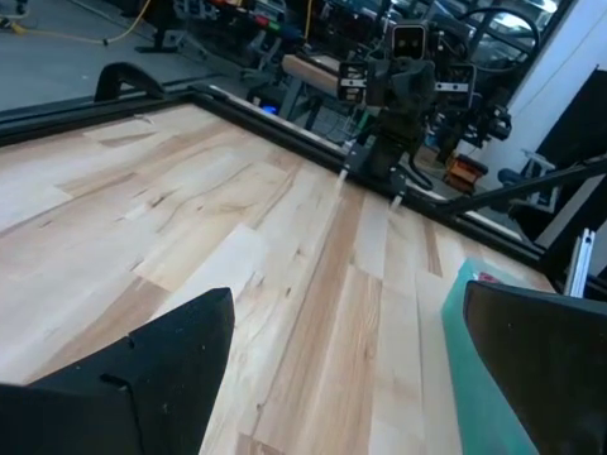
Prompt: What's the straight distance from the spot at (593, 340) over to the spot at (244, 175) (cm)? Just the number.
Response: 53.9

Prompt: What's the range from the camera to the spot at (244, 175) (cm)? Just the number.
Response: 58.0

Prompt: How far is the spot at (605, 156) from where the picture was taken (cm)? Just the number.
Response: 66.0

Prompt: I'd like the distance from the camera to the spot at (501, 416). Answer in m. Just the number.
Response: 0.285

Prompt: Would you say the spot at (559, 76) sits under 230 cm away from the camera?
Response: nope

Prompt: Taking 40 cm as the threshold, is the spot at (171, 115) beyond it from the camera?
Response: yep

